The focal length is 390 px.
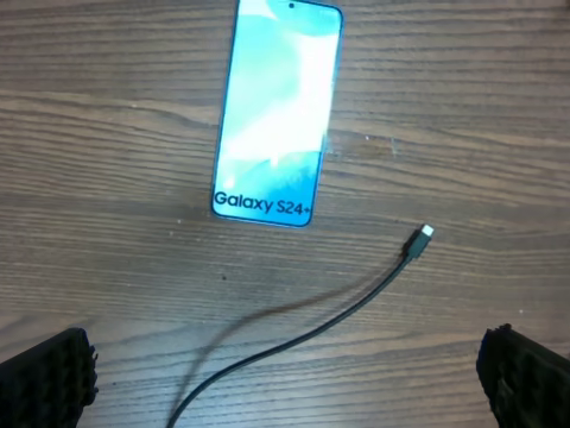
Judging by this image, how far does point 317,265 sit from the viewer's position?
30.0 cm

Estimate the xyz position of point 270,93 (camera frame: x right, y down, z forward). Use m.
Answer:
(-0.011, -0.085, 0.272)

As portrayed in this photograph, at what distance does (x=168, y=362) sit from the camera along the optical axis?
11.74 inches

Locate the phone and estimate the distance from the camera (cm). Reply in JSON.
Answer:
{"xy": [278, 113], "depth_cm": 27.4}

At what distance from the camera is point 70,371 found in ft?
0.281

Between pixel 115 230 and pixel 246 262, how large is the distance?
0.325 ft

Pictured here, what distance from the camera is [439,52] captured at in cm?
28.7

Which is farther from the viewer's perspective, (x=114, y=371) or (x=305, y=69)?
(x=114, y=371)

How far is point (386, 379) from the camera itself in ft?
1.044

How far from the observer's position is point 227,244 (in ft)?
0.955

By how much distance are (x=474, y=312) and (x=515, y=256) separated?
0.056 m

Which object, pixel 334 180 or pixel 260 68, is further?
pixel 334 180

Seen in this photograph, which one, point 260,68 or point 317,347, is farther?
point 317,347

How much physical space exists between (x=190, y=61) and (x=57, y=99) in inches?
3.81

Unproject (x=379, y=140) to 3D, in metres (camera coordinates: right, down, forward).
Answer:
(0.071, -0.055, 0.291)

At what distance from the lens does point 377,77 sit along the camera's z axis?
285 millimetres

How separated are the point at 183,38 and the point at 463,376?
0.346 metres

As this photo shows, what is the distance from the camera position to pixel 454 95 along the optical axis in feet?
0.959
